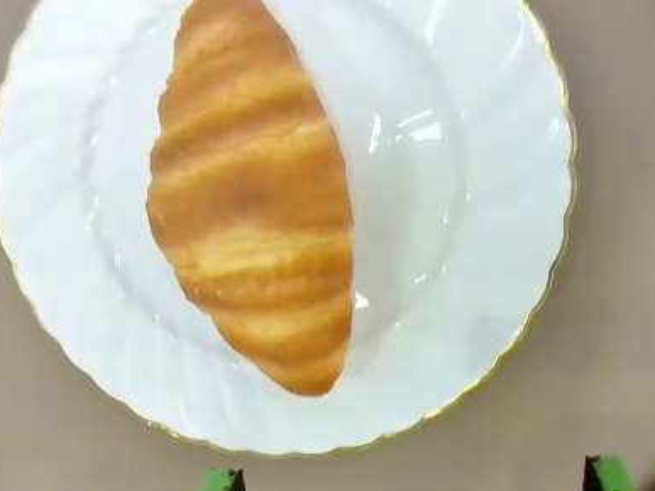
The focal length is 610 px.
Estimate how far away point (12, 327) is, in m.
0.248
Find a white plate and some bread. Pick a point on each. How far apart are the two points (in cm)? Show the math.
White plate: at (422, 44), depth ≈ 19.7 cm
Bread: at (249, 209), depth ≈ 18.1 cm
Offset in the image plane ≈ 8.1 cm
Depth offset = 19.7 - 18.1 = 1.6 cm
Distance = √(offset in the image plane² + depth offset²) = √(8.1² + 1.6²) = 8.3 cm
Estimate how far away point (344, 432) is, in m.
0.244
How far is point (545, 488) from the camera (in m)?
0.268
